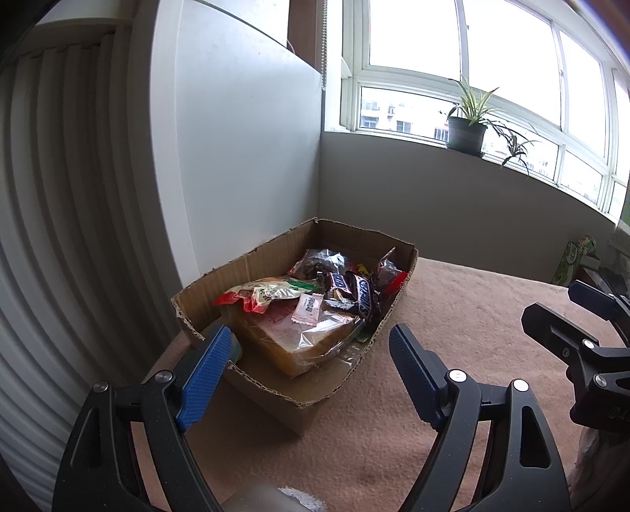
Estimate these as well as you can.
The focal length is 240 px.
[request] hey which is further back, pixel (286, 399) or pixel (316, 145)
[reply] pixel (316, 145)
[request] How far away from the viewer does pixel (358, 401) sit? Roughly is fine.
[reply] approximately 18 centimetres
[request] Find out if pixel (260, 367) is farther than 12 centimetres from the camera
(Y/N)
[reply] Y
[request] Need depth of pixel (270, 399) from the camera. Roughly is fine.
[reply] approximately 14 centimetres
